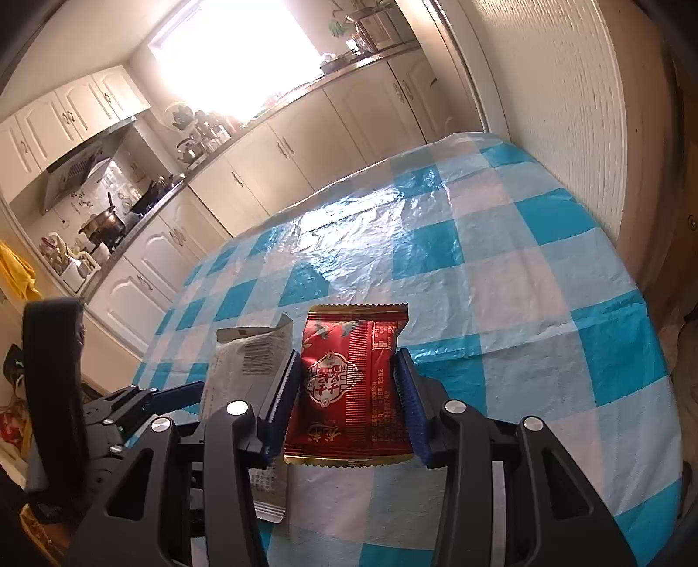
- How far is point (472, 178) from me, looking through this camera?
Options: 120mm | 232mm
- 232mm
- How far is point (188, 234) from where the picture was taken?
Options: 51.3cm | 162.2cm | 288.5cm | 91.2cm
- 162.2cm
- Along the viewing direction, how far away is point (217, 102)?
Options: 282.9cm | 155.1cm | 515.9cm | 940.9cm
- 155.1cm
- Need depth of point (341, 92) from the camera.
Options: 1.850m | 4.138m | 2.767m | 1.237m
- 1.237m
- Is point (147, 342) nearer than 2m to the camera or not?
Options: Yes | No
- Yes
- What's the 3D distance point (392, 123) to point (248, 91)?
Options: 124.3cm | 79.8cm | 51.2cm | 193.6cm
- 124.3cm
